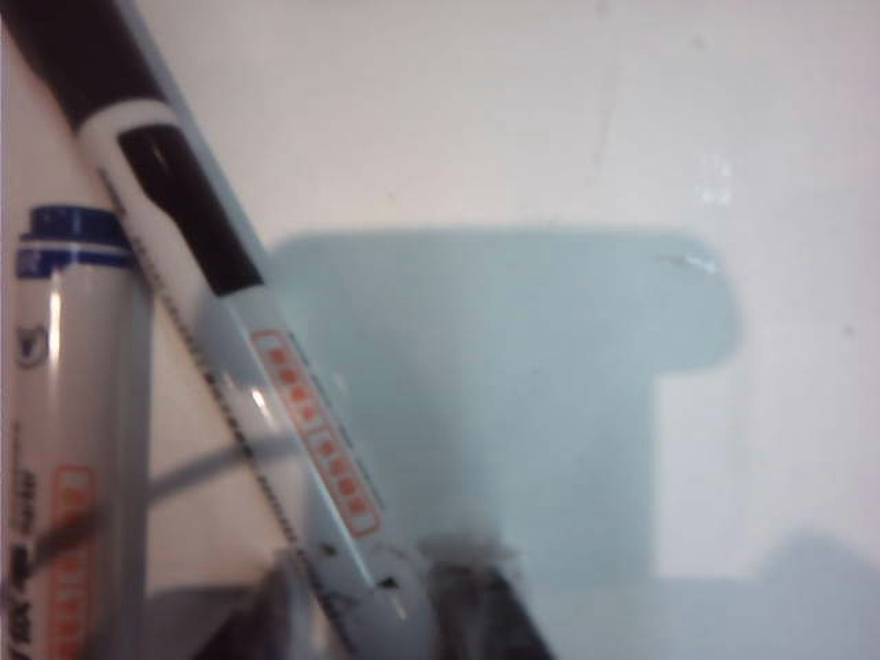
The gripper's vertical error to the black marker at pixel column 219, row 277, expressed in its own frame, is 4.0 cm up.
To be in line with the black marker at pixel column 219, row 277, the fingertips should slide 2.5 cm left.
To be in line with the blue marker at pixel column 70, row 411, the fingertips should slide 4.6 cm left.
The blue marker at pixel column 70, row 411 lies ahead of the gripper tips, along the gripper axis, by 0.8 cm.
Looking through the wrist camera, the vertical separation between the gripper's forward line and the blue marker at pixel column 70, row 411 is 2.3 cm up.
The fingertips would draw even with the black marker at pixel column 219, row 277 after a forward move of 2.0 cm.
